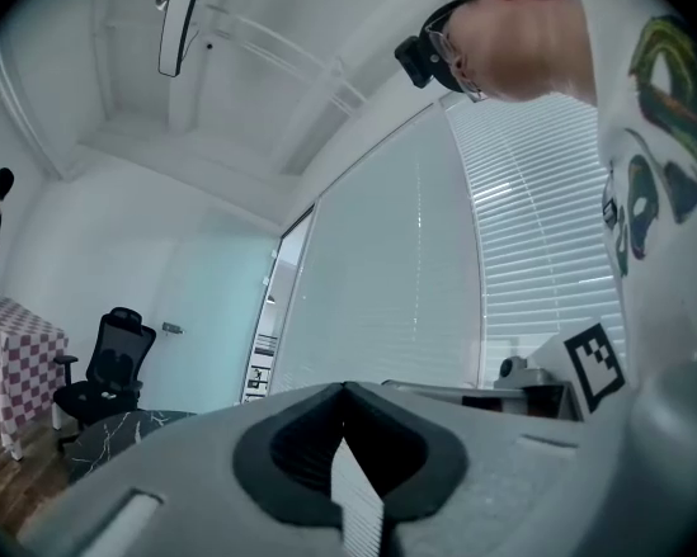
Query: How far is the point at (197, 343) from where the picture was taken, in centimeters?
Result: 152 cm
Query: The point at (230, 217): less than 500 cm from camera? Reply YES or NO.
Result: YES
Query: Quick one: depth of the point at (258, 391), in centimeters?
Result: 202 cm
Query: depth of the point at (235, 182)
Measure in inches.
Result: 82 in
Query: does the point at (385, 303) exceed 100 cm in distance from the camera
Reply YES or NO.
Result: NO
